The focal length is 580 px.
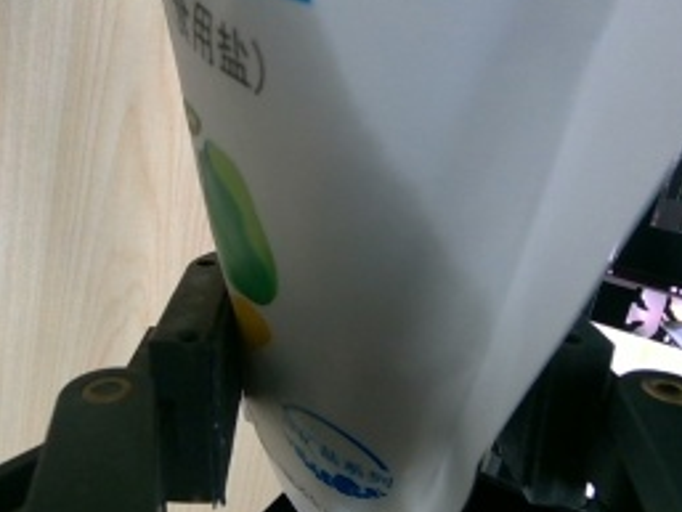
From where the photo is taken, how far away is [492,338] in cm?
6.6

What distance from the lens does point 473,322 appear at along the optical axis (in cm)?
6.5

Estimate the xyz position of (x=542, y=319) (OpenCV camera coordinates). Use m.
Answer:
(0.021, 0.007, 0.063)

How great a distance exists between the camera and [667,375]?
0.248ft

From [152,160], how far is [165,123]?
0.016 meters

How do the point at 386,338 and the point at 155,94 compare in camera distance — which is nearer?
the point at 386,338

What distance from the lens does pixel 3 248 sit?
0.175 meters

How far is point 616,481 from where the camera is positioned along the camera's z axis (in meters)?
0.073

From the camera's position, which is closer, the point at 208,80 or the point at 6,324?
the point at 208,80

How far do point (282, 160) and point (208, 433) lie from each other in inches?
1.57

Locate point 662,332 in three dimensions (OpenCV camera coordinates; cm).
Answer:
(64.9, 15.6, 120.9)

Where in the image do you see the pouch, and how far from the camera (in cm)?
[433, 139], 5.3 cm

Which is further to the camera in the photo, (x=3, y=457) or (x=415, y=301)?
(x=3, y=457)

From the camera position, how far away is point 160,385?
75mm

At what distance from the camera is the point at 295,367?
0.080m

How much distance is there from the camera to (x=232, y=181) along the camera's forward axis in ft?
0.219

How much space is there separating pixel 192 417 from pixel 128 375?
0.011 metres
